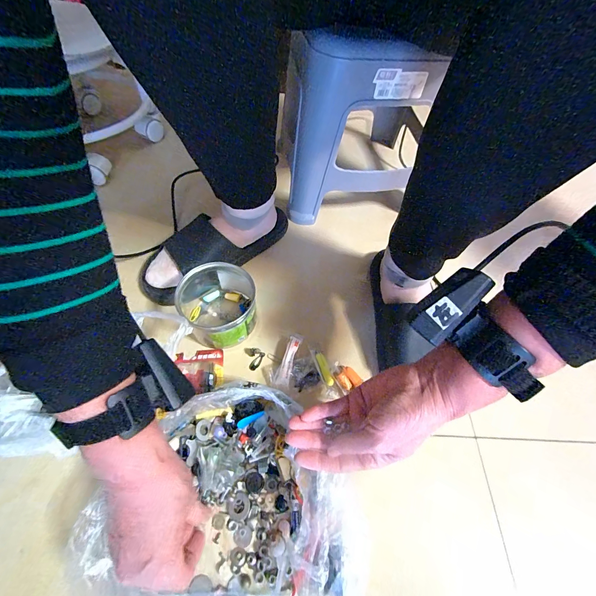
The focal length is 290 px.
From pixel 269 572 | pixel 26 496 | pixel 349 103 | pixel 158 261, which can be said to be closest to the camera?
pixel 269 572

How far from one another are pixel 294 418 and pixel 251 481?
10.3 centimetres

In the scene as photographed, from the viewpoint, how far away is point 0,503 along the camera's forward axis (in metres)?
0.324

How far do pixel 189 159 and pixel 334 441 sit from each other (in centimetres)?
74.3

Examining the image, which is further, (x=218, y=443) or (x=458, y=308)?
(x=218, y=443)

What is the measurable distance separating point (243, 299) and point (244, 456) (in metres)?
0.221

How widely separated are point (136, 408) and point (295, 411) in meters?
0.166

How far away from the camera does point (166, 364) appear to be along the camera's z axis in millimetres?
273

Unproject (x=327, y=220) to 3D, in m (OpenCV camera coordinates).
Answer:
(0.059, -0.153, 0.577)

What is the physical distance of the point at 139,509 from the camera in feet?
0.761

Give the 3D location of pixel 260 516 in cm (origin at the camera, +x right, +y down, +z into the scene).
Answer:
(-4.0, 23.5, 31.4)

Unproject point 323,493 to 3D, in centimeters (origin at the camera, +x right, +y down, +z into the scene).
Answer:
(2.5, 19.4, 29.2)

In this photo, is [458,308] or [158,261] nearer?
[458,308]

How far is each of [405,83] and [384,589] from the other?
2.122ft

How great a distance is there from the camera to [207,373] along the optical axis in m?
0.386

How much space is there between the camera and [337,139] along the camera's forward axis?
17.45 inches

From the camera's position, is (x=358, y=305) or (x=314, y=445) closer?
(x=314, y=445)

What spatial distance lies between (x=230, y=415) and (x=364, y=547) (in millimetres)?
258

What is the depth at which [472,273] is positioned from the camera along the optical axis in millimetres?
238

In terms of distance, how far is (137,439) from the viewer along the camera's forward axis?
218 millimetres

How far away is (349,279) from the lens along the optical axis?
0.528 meters

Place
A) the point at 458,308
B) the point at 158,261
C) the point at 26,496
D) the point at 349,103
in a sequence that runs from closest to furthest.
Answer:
1. the point at 458,308
2. the point at 26,496
3. the point at 349,103
4. the point at 158,261

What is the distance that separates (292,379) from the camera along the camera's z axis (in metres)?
0.392
